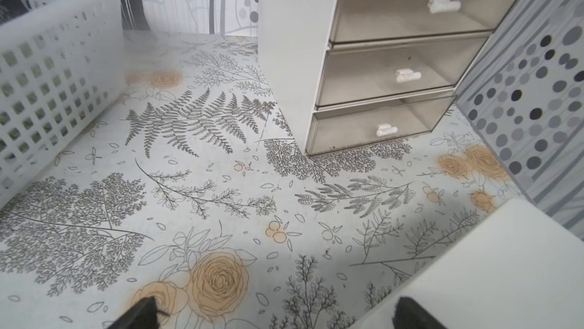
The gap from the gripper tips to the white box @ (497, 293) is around 11 centimeters.
